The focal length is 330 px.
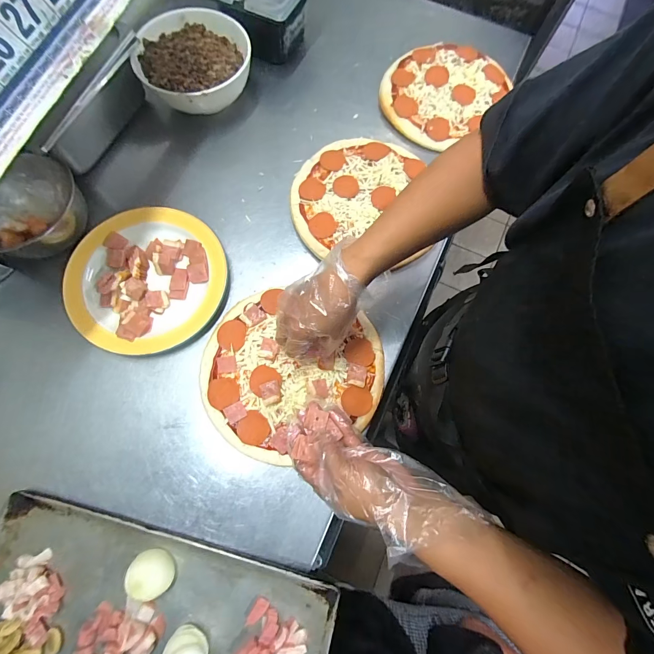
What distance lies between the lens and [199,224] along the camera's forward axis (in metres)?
0.544

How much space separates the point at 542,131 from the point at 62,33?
0.483 metres

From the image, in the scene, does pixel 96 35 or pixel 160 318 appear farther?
pixel 160 318

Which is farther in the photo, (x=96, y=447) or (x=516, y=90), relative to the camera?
(x=96, y=447)

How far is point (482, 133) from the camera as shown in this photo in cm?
33.3

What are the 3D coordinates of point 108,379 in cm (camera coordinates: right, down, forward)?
(-32.7, 7.9, 49.3)

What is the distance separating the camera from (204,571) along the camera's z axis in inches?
16.67

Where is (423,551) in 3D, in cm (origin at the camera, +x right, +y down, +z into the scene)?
(8.5, 19.9, 29.1)

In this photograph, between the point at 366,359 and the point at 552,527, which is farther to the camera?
the point at 366,359

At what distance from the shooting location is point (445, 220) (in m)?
0.363

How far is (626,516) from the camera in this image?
0.571ft

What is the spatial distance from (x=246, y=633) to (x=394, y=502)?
0.930 ft

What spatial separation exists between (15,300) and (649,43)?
833mm

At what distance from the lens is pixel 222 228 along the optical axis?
56.3cm

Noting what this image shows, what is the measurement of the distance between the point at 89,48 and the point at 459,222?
17.62 inches

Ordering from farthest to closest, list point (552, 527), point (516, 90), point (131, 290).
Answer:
1. point (131, 290)
2. point (516, 90)
3. point (552, 527)

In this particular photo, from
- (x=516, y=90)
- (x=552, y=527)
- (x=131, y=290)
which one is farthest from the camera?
(x=131, y=290)

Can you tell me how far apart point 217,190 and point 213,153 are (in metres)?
0.081

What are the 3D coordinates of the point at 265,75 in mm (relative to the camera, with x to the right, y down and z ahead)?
(-122, -501, 655)

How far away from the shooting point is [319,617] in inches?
16.12

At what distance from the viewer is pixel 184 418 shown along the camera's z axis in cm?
48.1

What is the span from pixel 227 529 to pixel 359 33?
3.145ft

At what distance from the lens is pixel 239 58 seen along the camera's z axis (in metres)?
0.583
